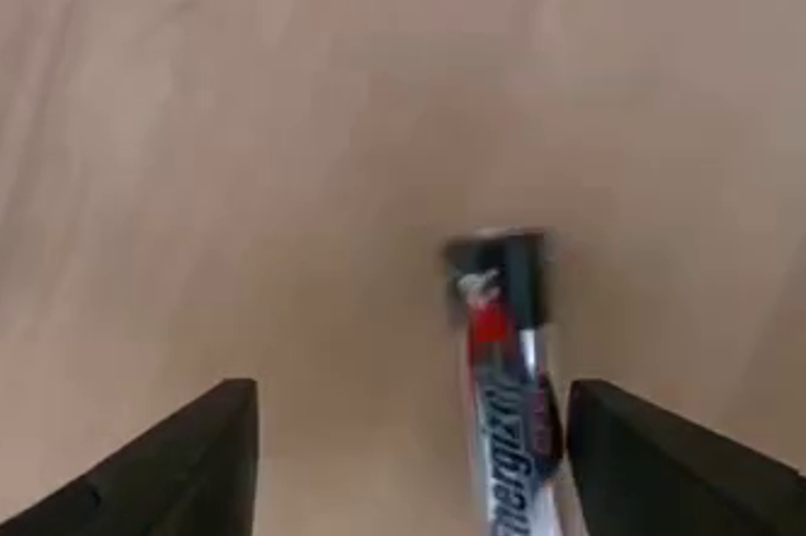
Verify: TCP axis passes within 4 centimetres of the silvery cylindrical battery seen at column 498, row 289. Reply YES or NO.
YES.
